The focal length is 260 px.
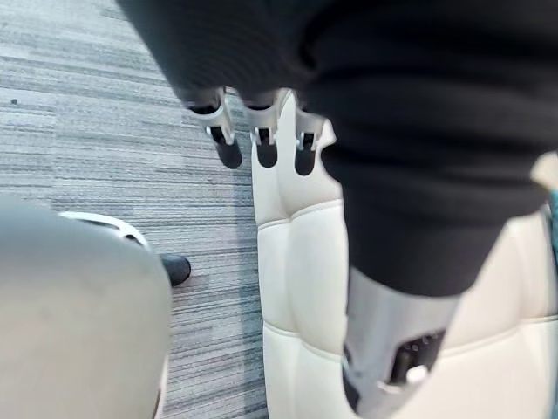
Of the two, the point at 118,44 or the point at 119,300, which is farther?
the point at 118,44

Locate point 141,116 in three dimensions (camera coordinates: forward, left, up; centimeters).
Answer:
(56.9, 31.2, 21.9)

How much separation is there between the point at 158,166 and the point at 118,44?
287 millimetres

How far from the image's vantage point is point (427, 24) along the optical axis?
0.038 metres

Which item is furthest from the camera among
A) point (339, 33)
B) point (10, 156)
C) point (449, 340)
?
point (10, 156)

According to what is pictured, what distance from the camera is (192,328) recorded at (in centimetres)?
54.3

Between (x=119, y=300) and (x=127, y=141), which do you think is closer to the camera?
(x=119, y=300)

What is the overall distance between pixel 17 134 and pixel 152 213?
0.867ft

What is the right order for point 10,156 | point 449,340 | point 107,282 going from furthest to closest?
point 10,156, point 449,340, point 107,282

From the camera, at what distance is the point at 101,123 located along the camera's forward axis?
0.536 metres

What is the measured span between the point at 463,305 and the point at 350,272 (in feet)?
0.983

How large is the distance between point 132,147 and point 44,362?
514 mm

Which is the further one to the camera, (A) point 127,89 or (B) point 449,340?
(A) point 127,89

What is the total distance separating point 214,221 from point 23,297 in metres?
0.470

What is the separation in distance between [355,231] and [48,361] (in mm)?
170

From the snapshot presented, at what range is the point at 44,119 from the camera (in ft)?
1.633

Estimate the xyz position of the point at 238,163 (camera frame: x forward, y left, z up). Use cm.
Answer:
(17.3, 3.2, 3.6)

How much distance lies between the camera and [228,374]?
0.559m

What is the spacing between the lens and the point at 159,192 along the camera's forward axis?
0.557 meters

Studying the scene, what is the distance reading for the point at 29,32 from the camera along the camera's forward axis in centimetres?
51.4

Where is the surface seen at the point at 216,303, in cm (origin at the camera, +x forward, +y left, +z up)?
(57.2, 15.2, -18.3)

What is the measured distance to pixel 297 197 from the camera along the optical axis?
0.425 meters

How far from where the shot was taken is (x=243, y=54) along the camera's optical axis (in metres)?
0.059
